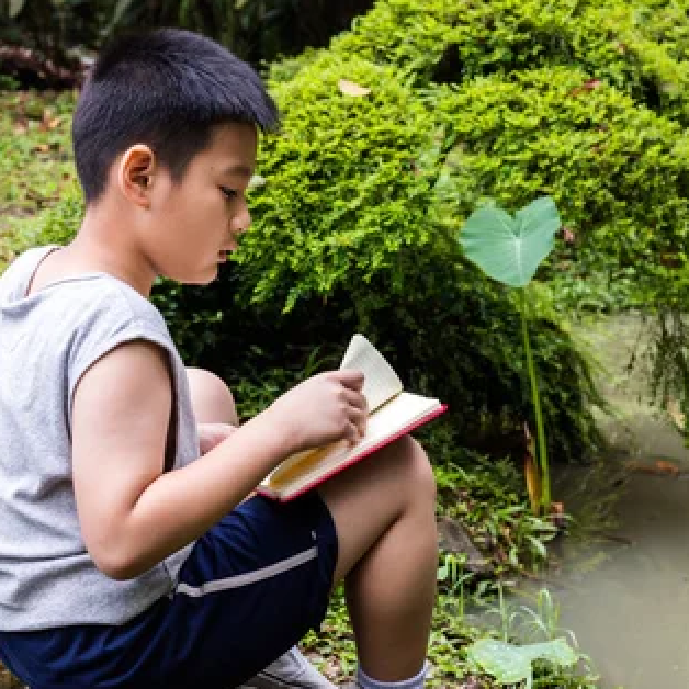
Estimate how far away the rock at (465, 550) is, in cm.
367.6
